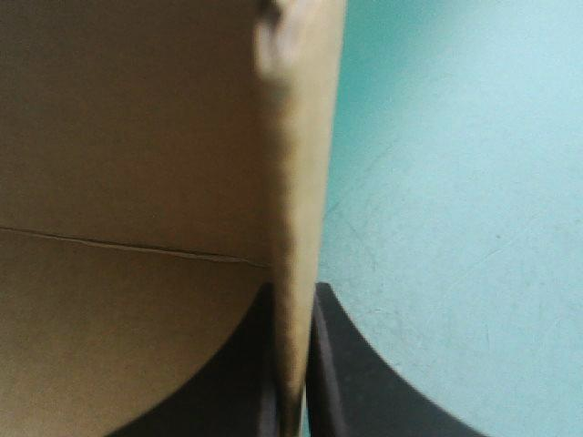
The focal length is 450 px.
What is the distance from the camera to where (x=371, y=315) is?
0.223m

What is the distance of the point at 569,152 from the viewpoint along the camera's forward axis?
276mm

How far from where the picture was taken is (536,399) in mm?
205

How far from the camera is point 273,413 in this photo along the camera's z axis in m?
0.065

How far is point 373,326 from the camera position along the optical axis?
0.221 m

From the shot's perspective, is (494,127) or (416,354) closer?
(416,354)

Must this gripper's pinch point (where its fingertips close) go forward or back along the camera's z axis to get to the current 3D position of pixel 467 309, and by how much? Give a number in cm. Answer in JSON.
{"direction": "forward", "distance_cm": 10.4}

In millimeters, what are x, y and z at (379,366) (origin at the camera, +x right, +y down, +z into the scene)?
(16, 30, 80)

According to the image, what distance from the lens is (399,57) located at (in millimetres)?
319

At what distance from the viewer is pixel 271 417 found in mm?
64

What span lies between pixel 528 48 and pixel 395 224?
0.593 ft

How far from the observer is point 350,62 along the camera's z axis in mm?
315

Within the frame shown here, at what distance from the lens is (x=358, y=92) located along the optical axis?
0.301 meters

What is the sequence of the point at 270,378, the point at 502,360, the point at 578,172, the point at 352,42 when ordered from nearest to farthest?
the point at 270,378 < the point at 502,360 < the point at 578,172 < the point at 352,42

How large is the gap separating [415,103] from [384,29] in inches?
2.89

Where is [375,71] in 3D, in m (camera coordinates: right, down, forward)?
(0.059, -0.087, 0.312)

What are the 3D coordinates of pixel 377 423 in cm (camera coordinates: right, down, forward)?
(1.2, 3.1, 6.2)

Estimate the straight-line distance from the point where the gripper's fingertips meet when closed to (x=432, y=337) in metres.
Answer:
0.123

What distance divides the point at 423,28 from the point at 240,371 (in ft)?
1.048

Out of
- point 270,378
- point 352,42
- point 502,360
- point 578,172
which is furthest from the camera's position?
point 352,42

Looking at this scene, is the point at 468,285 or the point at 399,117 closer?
the point at 468,285

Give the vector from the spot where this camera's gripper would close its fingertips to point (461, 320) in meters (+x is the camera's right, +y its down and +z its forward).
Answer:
(0.083, 0.029, 0.101)

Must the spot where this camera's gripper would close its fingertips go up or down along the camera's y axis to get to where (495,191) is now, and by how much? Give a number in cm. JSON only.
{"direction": "up", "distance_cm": 3.5}

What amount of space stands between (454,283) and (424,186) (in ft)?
0.196

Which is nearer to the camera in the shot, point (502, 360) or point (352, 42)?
point (502, 360)

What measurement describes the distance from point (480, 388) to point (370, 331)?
0.054 metres
